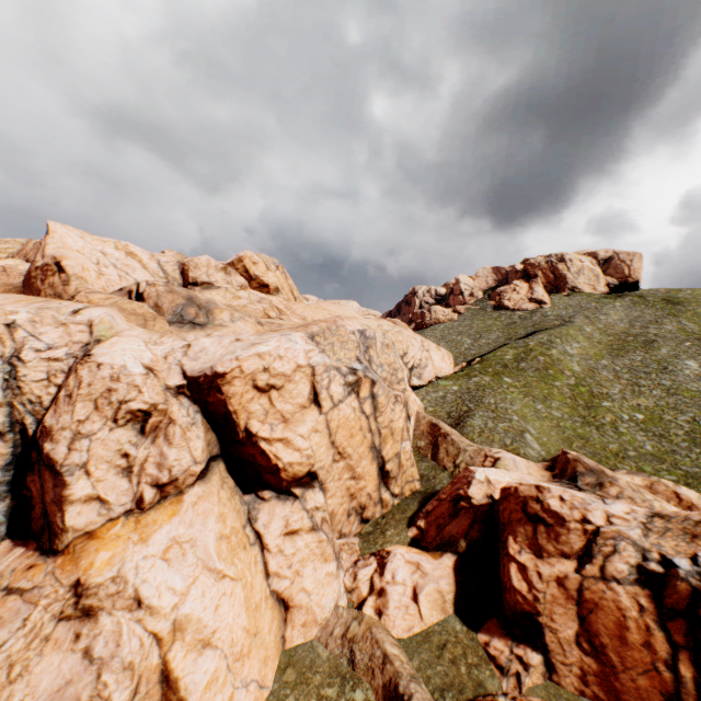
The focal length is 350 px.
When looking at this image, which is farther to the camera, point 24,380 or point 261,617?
point 24,380

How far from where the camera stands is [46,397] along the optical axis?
21328mm

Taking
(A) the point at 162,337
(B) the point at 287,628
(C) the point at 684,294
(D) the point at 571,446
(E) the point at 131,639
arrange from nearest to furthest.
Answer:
1. (E) the point at 131,639
2. (B) the point at 287,628
3. (A) the point at 162,337
4. (D) the point at 571,446
5. (C) the point at 684,294

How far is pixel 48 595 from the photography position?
14.7 m

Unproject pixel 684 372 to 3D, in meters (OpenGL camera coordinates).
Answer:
(46.15, -3.11, -48.50)

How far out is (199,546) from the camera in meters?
17.4

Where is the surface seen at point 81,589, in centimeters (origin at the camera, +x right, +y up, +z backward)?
(-1134, -1009, -1478)

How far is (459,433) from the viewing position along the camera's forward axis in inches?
1459

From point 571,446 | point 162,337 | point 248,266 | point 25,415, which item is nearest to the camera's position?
point 25,415

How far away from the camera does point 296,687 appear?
1575cm

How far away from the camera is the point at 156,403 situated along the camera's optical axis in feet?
65.4

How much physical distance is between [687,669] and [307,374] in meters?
21.7

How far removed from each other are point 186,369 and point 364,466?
14.1 m

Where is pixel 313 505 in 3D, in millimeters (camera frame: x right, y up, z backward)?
(-2282, -9638, -21797)

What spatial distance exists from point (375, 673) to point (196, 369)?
18333 mm

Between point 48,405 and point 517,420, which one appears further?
point 517,420

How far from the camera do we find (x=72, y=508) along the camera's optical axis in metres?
17.1

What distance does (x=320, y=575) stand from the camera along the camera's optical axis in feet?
65.1

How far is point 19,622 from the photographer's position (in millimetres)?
13805

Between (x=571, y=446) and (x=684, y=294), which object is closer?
(x=571, y=446)

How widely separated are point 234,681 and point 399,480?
17.0 m

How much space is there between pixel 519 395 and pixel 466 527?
25.2 metres

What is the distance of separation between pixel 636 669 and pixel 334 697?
41.1 feet
